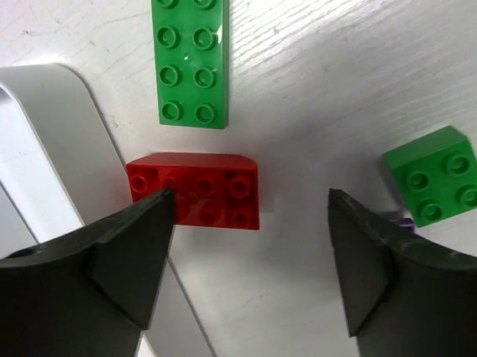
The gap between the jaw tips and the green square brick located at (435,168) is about 0.078 metres.
